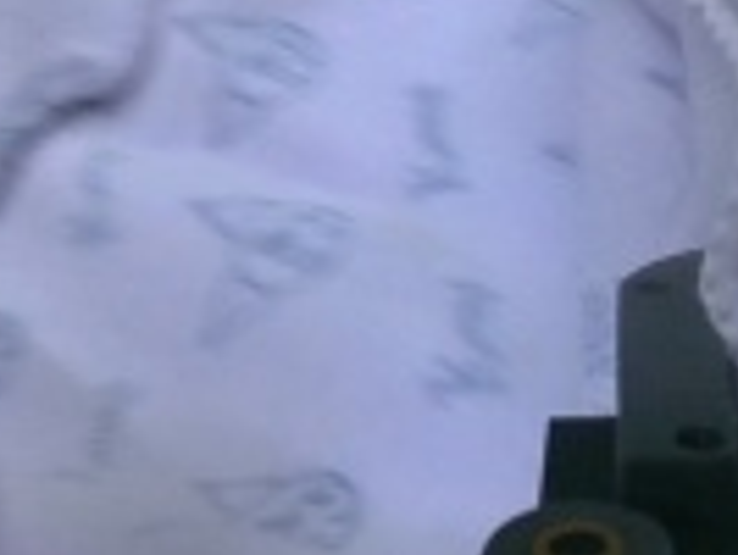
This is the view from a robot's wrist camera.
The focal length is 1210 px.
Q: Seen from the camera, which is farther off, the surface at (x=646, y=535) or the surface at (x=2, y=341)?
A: The surface at (x=2, y=341)
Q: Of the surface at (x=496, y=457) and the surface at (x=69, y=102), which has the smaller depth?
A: The surface at (x=496, y=457)
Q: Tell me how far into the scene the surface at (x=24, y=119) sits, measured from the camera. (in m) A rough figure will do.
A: 0.23 meters
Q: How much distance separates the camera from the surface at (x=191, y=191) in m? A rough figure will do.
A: 0.21 meters
